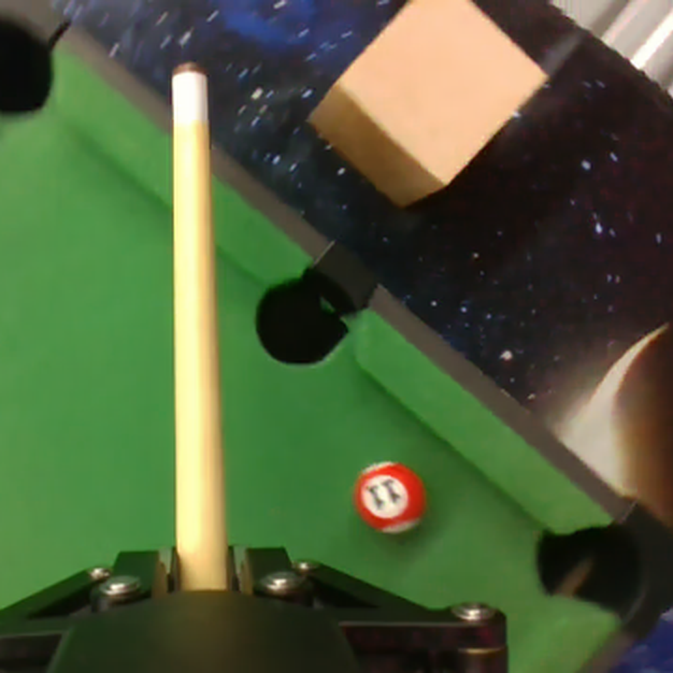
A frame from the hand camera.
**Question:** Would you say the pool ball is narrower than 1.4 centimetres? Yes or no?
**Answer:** No.

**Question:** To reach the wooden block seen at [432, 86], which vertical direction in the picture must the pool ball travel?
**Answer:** Up.

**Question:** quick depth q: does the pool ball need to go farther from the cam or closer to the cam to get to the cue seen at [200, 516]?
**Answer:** Closer.

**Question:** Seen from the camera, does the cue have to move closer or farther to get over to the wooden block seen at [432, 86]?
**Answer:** Farther.

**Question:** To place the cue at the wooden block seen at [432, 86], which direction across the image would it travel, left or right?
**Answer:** Right.

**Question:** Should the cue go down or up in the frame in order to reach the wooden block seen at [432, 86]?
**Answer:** Up.

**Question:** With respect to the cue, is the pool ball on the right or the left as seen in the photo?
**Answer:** Right.

